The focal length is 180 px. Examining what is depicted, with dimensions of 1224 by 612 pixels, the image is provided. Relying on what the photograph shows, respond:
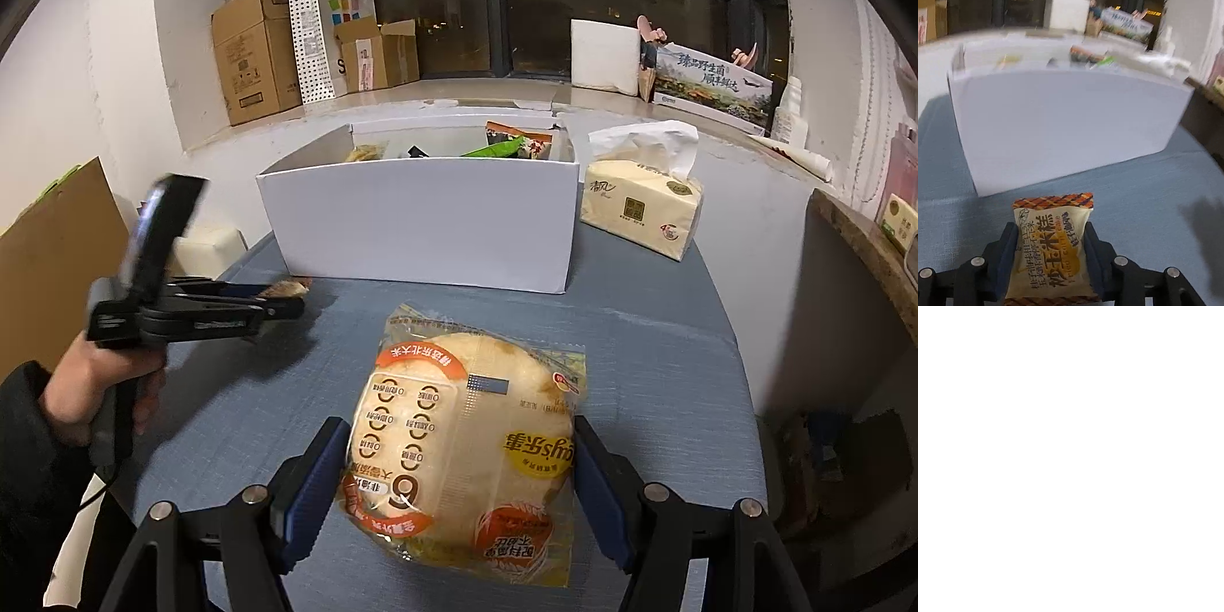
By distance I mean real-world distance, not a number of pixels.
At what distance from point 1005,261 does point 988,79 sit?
0.103m

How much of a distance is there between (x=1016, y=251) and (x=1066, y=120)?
0.104m

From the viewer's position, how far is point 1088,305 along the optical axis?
0.101 meters

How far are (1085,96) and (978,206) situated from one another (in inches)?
5.36

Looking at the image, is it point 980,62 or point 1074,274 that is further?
point 980,62

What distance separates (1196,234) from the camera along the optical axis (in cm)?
16.9

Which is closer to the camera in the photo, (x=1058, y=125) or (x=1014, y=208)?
(x=1014, y=208)

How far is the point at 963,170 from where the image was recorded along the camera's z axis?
178 mm

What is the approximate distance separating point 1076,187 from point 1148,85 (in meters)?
0.130

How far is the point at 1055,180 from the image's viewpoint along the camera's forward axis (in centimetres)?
19.1

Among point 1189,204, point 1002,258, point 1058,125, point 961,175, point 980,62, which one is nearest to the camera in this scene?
point 1002,258

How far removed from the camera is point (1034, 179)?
0.178 m

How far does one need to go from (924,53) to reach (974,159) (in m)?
0.347

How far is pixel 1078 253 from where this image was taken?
9.4 cm

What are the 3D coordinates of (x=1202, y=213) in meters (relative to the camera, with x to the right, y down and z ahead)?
(0.191, 0.075, 0.198)

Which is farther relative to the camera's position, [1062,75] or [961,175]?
[961,175]

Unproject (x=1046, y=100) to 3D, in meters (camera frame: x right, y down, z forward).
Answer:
(-0.016, -0.038, 0.126)

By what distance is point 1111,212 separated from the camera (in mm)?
174

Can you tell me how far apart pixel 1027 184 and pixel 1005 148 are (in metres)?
0.056

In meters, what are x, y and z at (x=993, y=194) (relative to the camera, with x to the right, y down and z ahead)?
(-0.076, 0.039, 0.163)

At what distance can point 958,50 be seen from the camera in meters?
0.186

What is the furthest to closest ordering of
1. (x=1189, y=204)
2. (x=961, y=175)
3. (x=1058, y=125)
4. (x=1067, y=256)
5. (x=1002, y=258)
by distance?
(x=1189, y=204), (x=961, y=175), (x=1058, y=125), (x=1067, y=256), (x=1002, y=258)

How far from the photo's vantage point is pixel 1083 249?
9.6 centimetres
